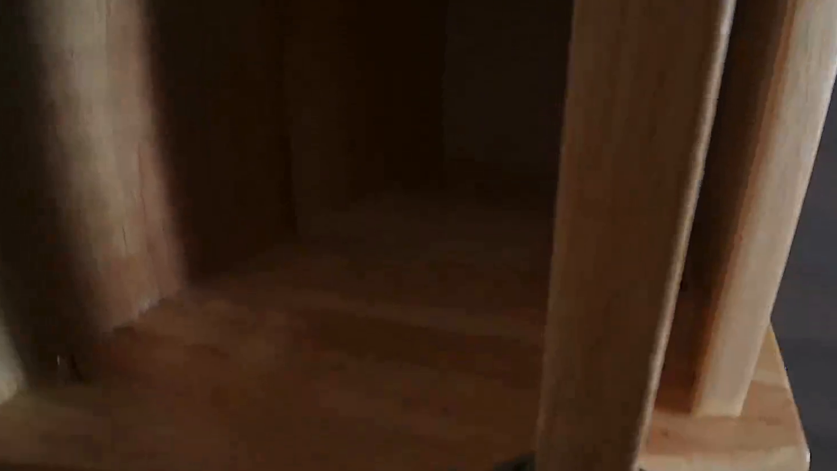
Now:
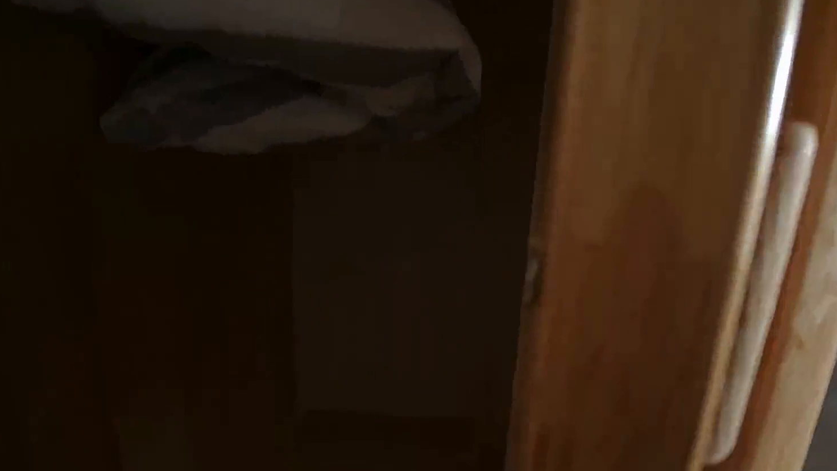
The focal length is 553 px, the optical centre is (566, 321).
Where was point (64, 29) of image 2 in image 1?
out of view
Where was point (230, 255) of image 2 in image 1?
out of view
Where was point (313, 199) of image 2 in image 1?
out of view
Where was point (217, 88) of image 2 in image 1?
out of view
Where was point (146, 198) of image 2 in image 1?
out of view
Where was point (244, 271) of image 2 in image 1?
out of view
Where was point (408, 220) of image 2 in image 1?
out of view
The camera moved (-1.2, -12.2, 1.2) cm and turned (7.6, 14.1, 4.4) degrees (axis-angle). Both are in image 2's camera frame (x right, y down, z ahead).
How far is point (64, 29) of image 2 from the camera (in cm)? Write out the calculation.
Same point in image 1: out of view, so can't triangulate
Depth ≈ 13.3 cm
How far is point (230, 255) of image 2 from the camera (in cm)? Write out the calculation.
Same point in image 1: out of view, so can't triangulate
Depth ≈ 27.3 cm
